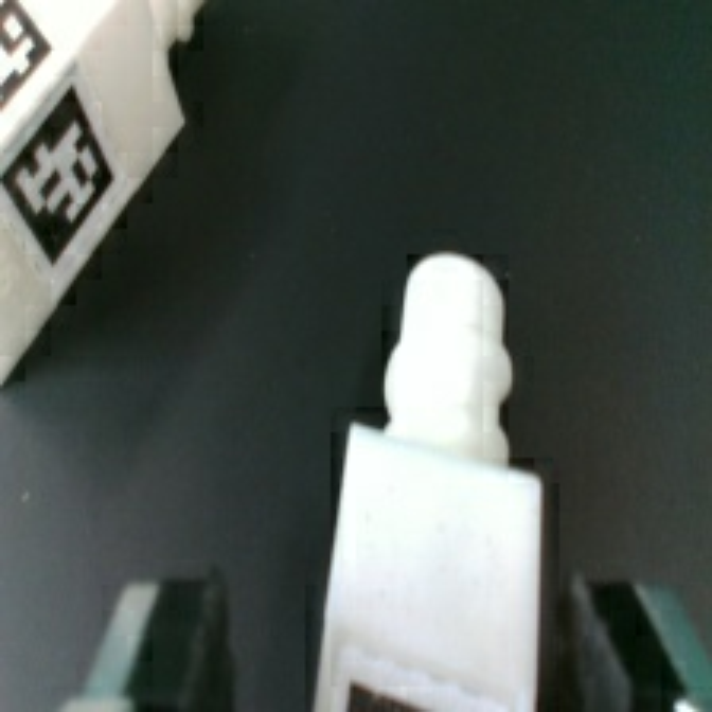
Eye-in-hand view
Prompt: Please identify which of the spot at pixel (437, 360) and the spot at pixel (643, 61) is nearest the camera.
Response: The spot at pixel (437, 360)

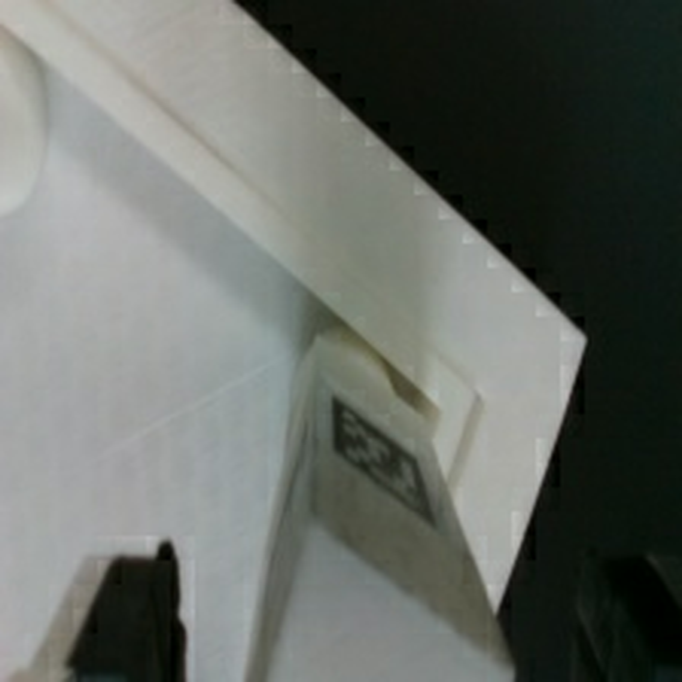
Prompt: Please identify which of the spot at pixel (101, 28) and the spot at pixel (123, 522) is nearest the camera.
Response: The spot at pixel (101, 28)

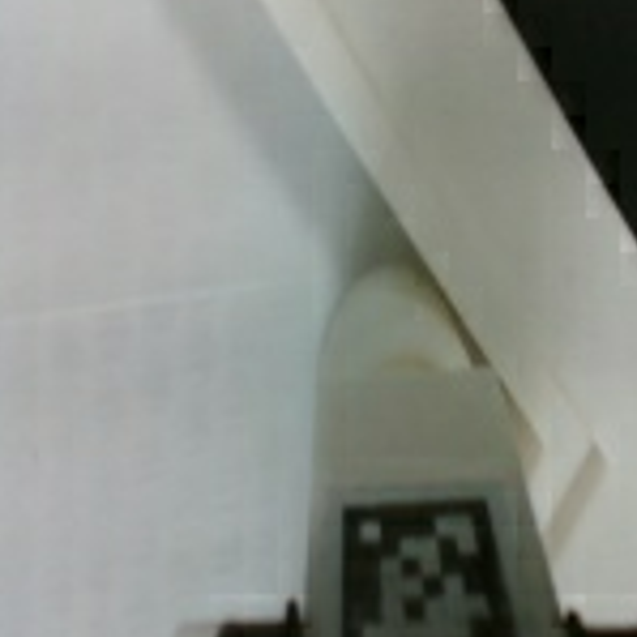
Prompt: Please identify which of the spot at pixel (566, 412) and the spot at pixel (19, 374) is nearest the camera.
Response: The spot at pixel (566, 412)

